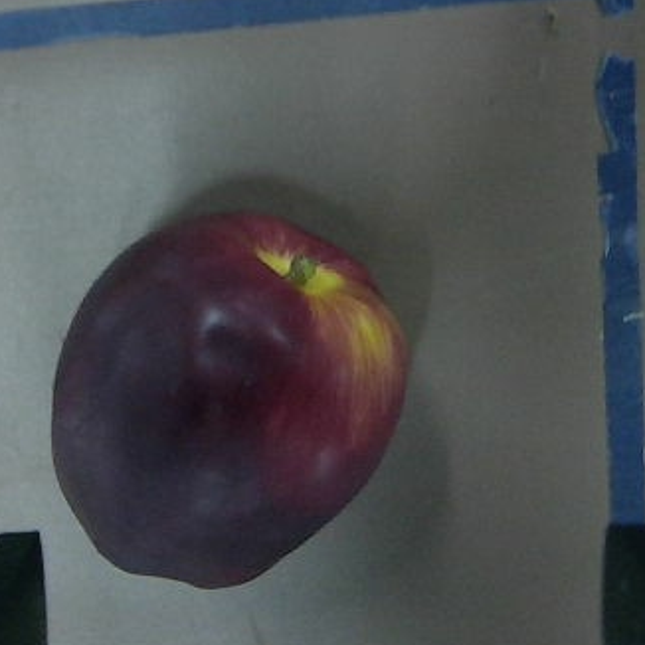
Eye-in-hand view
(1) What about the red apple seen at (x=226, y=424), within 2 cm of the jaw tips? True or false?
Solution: false
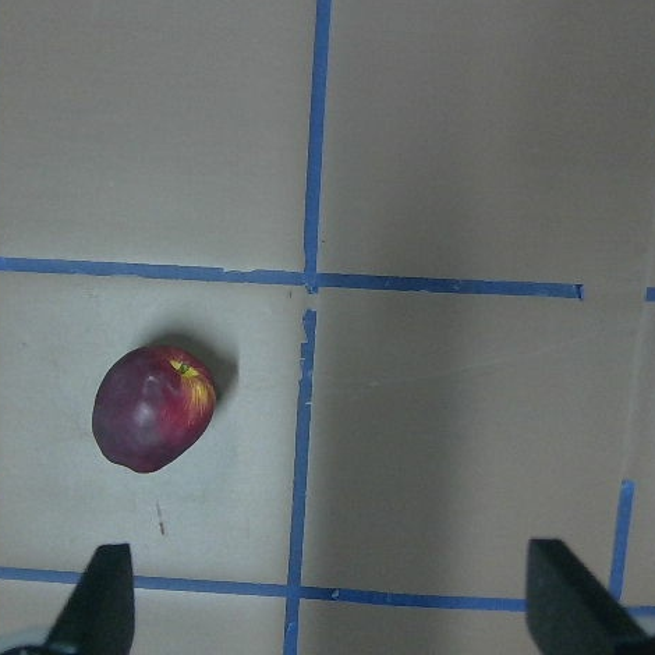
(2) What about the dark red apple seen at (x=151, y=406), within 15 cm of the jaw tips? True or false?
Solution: false
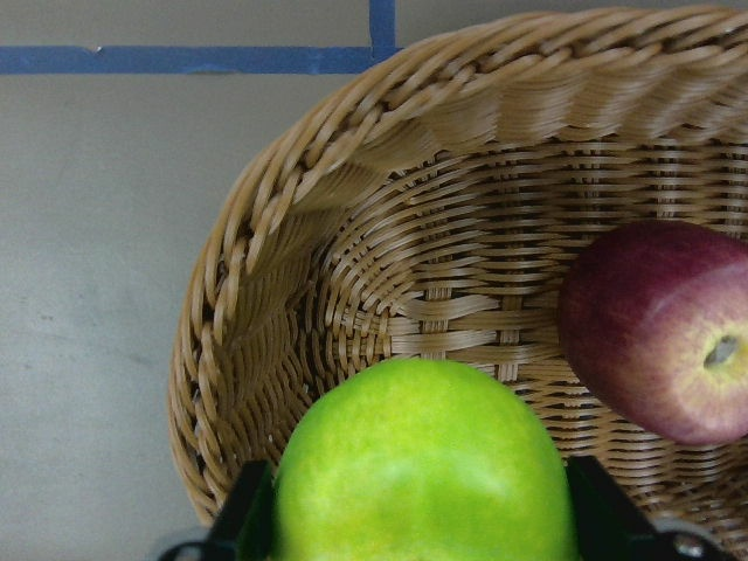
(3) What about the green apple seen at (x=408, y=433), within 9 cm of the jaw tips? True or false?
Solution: true
